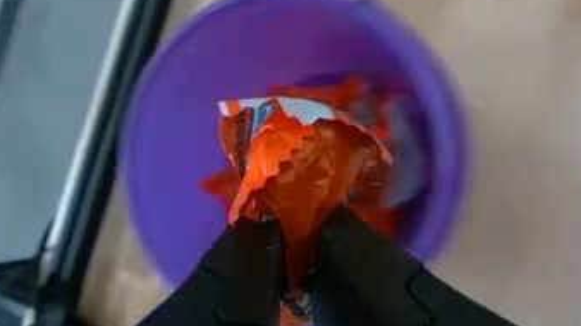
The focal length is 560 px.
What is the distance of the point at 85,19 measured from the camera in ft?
4.852

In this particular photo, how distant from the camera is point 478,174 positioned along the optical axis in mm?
314

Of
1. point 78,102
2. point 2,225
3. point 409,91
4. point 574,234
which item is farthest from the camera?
point 2,225

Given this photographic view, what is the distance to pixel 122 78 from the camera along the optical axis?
378 mm

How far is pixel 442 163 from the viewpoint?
0.692 feet

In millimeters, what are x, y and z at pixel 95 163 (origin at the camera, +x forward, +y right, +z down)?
(383, -138, 1)

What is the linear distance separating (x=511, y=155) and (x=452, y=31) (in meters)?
0.076

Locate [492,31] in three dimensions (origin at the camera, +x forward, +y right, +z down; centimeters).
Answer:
(31.2, 11.1, -7.3)

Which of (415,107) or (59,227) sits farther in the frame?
(59,227)

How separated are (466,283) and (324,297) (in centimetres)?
25.2

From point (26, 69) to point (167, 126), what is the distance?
4.886ft

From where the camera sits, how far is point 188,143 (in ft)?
0.952

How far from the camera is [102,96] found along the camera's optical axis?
38.1cm

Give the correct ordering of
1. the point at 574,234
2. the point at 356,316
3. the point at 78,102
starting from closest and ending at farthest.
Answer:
1. the point at 356,316
2. the point at 574,234
3. the point at 78,102

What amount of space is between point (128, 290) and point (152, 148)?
0.537 feet

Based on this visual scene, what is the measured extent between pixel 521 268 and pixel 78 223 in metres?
0.283

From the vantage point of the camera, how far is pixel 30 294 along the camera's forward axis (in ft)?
1.263

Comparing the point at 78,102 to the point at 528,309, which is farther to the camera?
the point at 78,102

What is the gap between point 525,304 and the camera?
1.007 feet

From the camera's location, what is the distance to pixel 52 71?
59.70 inches

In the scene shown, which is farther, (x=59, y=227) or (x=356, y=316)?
(x=59, y=227)

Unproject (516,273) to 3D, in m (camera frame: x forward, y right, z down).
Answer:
(0.308, 0.118, 0.058)

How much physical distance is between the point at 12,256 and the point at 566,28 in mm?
1603
